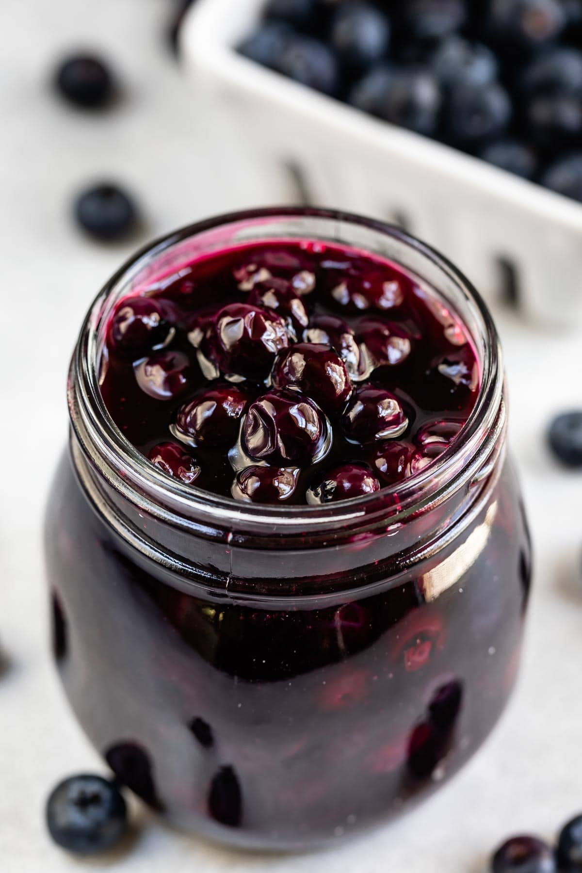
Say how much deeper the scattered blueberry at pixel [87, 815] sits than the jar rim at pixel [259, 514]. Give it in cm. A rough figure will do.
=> 8
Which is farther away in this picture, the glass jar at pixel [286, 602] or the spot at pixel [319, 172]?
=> spot at pixel [319, 172]
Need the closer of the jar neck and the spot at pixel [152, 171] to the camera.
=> jar neck
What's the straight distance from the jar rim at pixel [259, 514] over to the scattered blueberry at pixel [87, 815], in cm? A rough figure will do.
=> 11
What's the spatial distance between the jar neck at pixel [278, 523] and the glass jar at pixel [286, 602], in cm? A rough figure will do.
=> 2
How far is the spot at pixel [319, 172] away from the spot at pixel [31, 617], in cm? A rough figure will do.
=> 14
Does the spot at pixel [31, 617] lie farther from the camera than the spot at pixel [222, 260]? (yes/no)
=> Yes
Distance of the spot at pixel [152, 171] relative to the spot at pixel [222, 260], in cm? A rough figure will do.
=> 18
